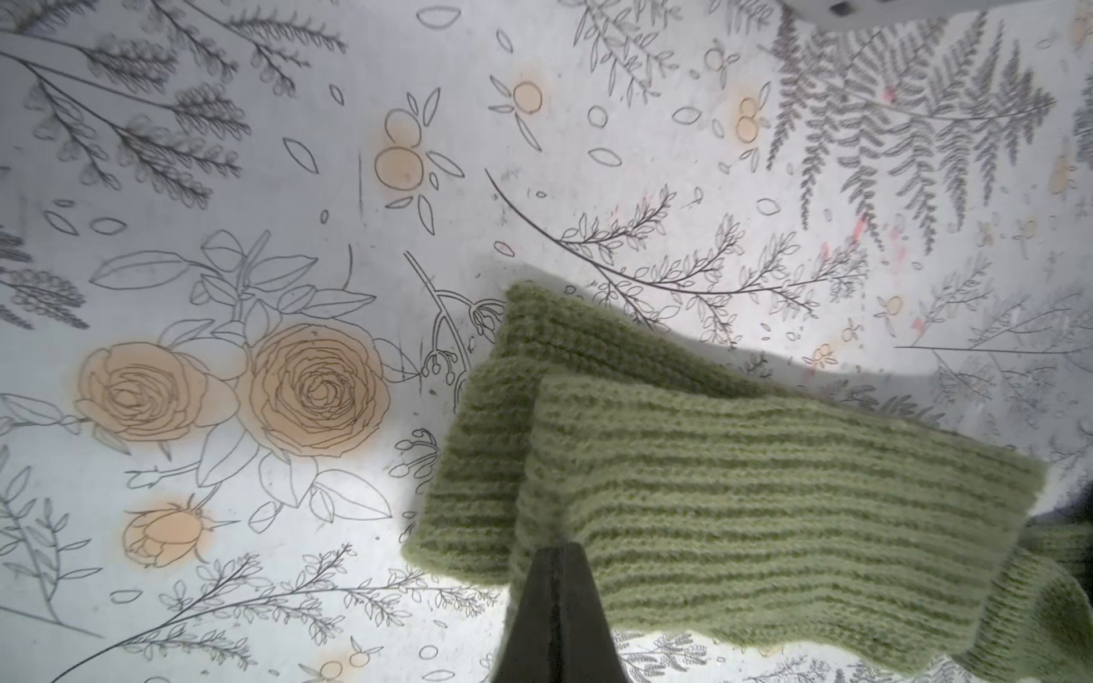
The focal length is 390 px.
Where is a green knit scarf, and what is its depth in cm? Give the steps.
Pixel: (768, 518)
Opposite edges: (737, 643), (822, 401)
Size in pixels = √((822 − 737)² + (643 − 401)²) = 256 px
True size ≈ 10.1 cm
Depth = focal length × true size / size in pixels = 390 × 10.1 / 256 = 15.4 cm
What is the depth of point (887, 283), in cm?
16.7
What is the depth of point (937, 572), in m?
0.167
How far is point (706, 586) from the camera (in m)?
0.136
